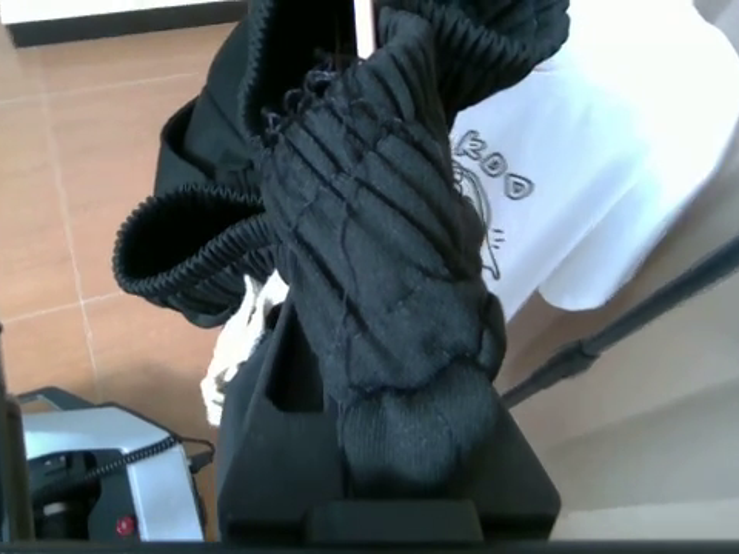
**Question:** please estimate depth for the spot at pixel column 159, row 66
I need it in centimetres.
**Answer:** approx. 172.8 centimetres

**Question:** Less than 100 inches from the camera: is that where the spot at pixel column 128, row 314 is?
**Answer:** yes

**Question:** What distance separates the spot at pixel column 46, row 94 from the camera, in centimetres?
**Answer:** approx. 154.0 centimetres

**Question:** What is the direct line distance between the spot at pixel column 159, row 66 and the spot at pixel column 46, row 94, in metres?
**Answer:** approx. 0.394 metres

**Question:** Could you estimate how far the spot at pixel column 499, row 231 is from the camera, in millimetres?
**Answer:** approx. 666 millimetres

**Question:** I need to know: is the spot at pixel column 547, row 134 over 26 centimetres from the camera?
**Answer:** yes

